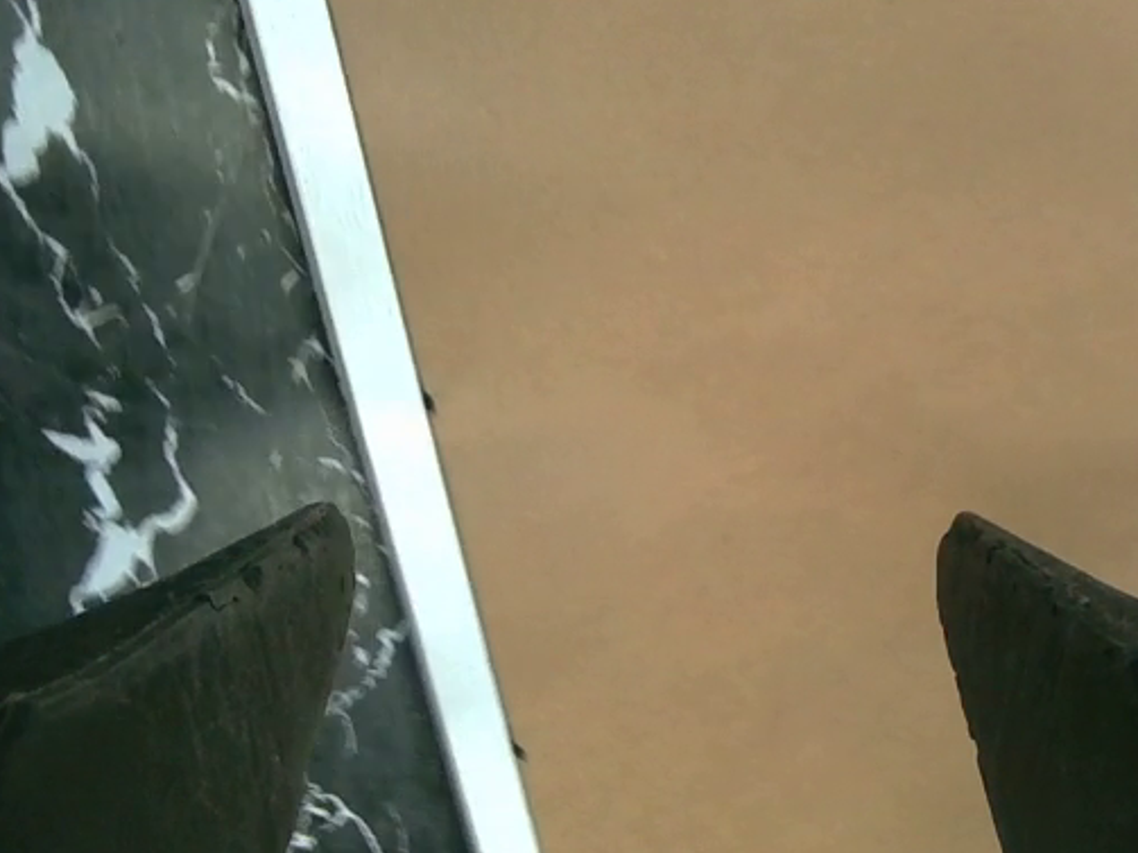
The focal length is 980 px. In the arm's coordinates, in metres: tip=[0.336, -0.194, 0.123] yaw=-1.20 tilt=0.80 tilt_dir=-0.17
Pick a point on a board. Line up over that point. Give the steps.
Board: at (806, 243)
Spot straight below the gripper: (456, 405)
Offset right in the picture ~ 0.099 m
Offset up in the picture ~ 0.037 m
Picture right, in the arm's axes = (cos(yaw), sin(yaw)) = (cos(-1.20), sin(-1.20)) = (0.362, -0.932)
Picture up, in the arm's axes = (-sin(yaw), cos(yaw)) = (0.932, 0.362)
Move = offset right * picture right + offset up * picture up = 0.099 * (0.362, -0.932) + 0.037 * (0.932, 0.362) = (0.070, -0.079) m
Goal = tip + move = (0.336, -0.194) + (0.070, -0.079) = (0.406, -0.273) m
Length of the move = sqrt(0.070**2 + (-0.079)**2) = 0.106 m
Lined up before moving (within 0.02 m)? 0.106 >= 0.02, so no
